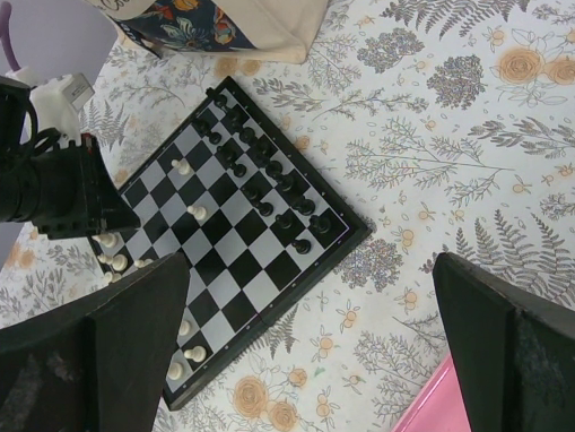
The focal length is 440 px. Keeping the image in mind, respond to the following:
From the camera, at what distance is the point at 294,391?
1.425ft

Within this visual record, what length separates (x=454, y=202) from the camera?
412 mm

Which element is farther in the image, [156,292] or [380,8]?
[380,8]

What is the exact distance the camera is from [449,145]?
0.429 meters

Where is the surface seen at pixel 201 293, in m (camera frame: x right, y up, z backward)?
(-0.094, -0.085, -0.493)

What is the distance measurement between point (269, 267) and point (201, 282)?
85mm

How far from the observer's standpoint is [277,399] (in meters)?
0.440

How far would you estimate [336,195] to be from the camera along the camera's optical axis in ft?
1.481

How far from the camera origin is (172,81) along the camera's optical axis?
0.630 metres

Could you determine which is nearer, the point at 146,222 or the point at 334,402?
the point at 334,402

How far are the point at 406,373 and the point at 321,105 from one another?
0.300m

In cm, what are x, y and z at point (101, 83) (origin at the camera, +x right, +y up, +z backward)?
(-29.1, 20.8, -70.3)

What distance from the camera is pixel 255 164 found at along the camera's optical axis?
0.505 m

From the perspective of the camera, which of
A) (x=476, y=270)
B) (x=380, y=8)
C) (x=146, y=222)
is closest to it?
(x=476, y=270)

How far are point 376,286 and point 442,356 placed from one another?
0.281ft

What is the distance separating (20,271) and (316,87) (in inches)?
19.90

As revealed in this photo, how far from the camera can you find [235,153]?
52.2 centimetres

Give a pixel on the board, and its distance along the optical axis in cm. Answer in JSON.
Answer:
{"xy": [235, 233], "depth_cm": 49.3}
